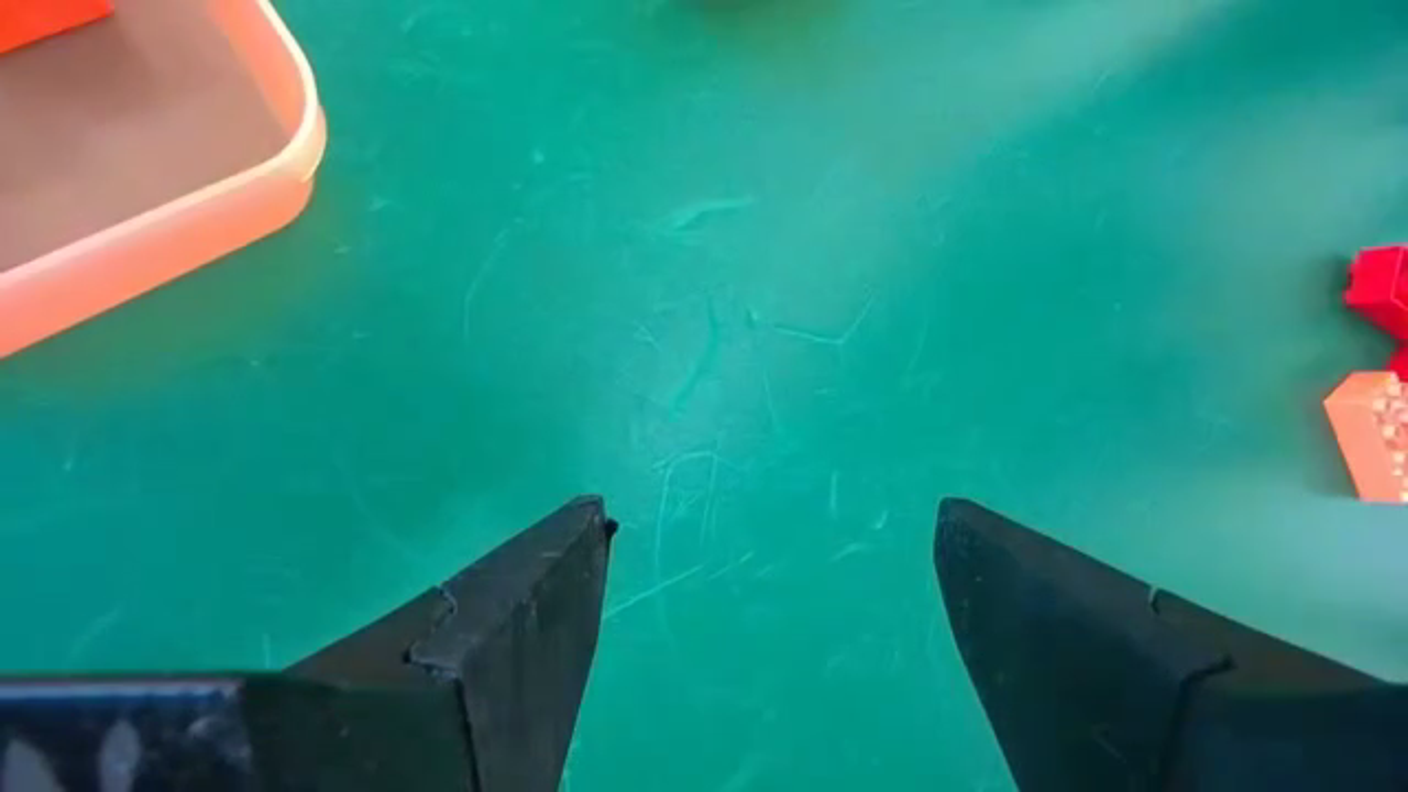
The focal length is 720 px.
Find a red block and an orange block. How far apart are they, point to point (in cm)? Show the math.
Red block: at (1376, 295), depth ~ 39.6 cm
Orange block: at (1367, 405), depth ~ 37.9 cm
Difference across the image ~ 6.5 cm
Depth difference = 39.6 - 37.9 = 1.7 cm
Straight-line distance = sqrt(difference across the image**2 + depth difference**2) = sqrt(6.5**2 + 1.7**2) = 6.7 cm
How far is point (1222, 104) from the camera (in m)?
0.367
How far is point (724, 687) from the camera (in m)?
0.266
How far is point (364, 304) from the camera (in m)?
0.223
